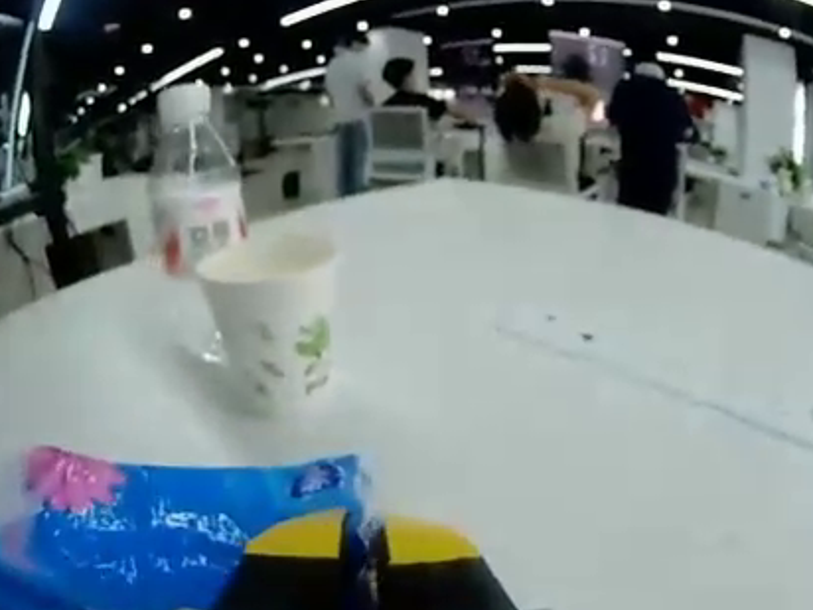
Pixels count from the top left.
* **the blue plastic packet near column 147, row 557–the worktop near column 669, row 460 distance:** 222 mm
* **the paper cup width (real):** 56 mm
